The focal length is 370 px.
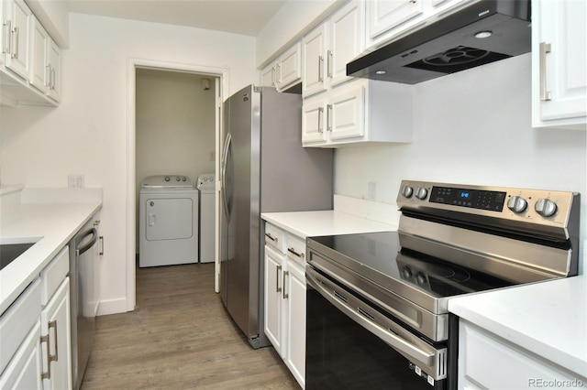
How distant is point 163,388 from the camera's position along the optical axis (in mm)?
2012

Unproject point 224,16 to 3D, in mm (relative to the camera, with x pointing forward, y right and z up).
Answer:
(3016, -562, 1448)

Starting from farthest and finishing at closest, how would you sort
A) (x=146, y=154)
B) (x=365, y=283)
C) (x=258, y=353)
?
(x=146, y=154) → (x=258, y=353) → (x=365, y=283)

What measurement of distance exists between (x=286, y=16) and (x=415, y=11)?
1524mm

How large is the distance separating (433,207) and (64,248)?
1.61m

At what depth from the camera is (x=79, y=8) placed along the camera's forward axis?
2.84 metres

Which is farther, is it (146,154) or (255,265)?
(146,154)

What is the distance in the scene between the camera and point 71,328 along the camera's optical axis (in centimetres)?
173

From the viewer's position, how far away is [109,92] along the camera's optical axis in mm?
3023

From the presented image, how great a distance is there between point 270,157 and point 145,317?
1.69 meters

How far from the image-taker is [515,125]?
1392 millimetres

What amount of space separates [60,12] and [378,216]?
258 centimetres

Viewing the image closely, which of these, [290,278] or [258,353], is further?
[258,353]

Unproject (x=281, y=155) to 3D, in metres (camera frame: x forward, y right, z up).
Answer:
(2.49, -0.08, 0.27)

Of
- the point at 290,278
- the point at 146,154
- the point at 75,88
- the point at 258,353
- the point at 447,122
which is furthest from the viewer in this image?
the point at 146,154

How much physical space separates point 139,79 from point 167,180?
1.40m

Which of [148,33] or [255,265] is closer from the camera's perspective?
[255,265]

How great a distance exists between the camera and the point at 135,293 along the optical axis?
3307 mm

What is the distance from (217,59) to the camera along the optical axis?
11.0ft

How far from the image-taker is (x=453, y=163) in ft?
5.47

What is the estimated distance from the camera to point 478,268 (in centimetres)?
123

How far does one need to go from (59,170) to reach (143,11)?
4.64 ft

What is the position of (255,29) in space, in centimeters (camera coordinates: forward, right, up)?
(329, -34, 147)
